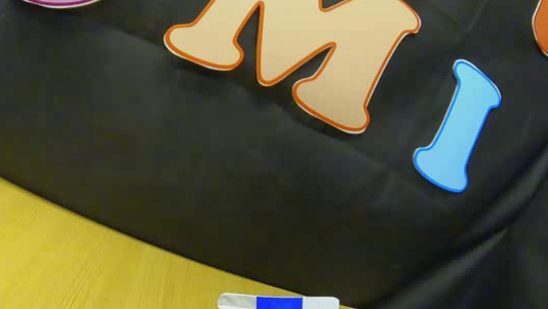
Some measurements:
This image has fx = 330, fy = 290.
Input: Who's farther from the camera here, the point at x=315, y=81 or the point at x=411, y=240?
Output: the point at x=411, y=240
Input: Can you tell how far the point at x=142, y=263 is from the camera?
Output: roughly 43.5 cm
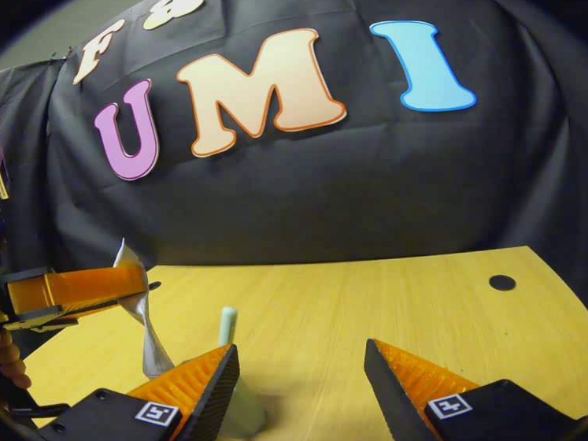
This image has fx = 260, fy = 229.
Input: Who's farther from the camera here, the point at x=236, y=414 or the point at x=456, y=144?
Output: the point at x=456, y=144
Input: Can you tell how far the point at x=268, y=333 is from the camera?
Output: roughly 36.2 cm
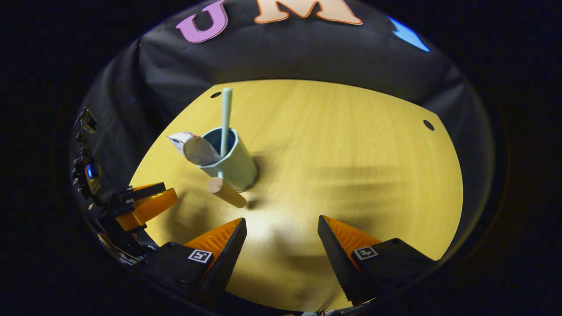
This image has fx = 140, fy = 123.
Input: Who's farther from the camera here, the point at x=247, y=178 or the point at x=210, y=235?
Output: the point at x=247, y=178
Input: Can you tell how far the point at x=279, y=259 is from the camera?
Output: roughly 15.0 cm
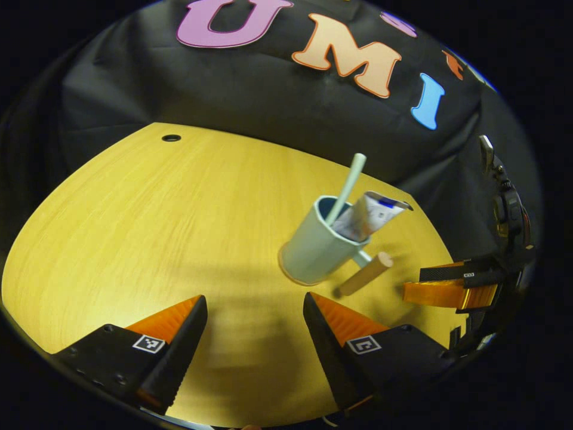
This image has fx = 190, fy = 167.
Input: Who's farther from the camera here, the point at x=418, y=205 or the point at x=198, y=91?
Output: the point at x=418, y=205
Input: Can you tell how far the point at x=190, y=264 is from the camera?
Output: roughly 20.5 cm
